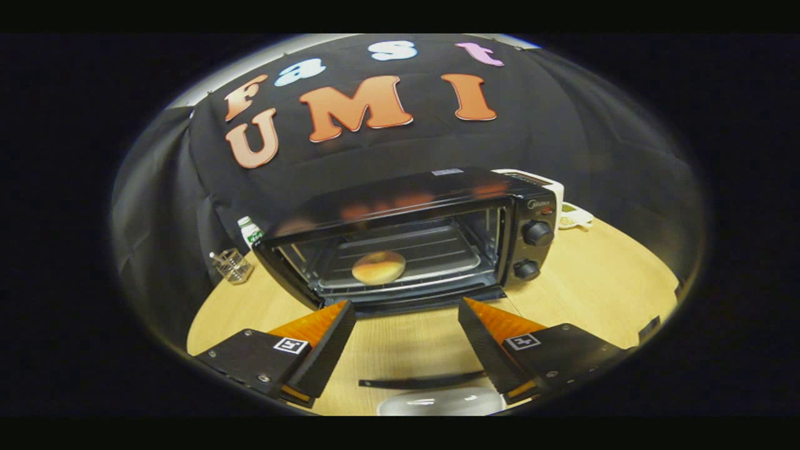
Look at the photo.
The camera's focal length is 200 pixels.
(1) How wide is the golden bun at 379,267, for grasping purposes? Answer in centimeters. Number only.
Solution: 7.3
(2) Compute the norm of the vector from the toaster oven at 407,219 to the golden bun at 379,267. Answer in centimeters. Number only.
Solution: 9.9
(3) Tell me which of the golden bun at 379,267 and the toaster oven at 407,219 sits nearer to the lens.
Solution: toaster oven
